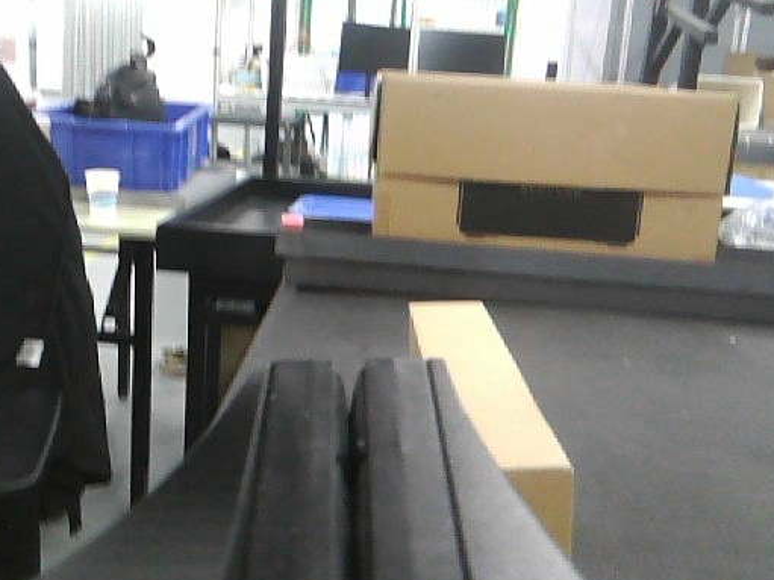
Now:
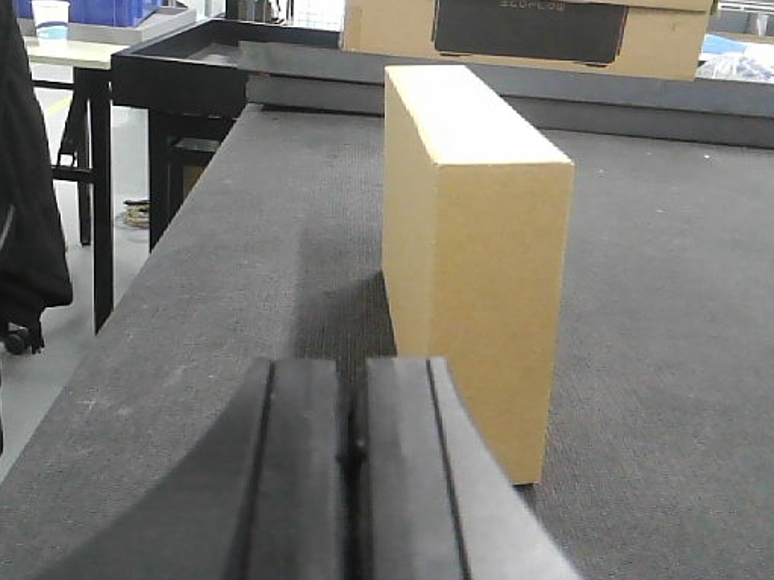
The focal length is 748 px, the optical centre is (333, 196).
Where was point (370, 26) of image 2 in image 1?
[399, 211]
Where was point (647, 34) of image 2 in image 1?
[664, 215]
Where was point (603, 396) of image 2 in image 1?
out of view
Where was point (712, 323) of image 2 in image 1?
[737, 557]
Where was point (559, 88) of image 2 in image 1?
[583, 269]
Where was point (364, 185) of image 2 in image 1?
hidden
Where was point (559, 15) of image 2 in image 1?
[578, 200]
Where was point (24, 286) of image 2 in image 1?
[68, 471]
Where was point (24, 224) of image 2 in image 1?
[71, 409]
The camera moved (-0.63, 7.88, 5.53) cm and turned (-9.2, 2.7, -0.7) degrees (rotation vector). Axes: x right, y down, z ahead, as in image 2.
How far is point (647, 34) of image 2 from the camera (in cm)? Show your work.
Match in image 1: (664, 215)
Lens distortion: small
Without the rotation = (664, 215) rotated by (9.2, -2.7, 0.7) degrees = (626, 99)
Shift in y = 99 − 34 = 65 px
Pixels from centre = 99 − 196 = -97 px
Depth = (focal length × move down − pixels from centre × move ahead) / shift = (748 × 7.88 − (-97) × 5.53) / 65 = (5894.24 − (-536.41)) / 65 = 6430.65 / 65 = 98.9 cm
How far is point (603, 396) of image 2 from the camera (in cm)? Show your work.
Match in image 1: out of view, so can't triangulate
Depth by eye ≈ 41.0 cm
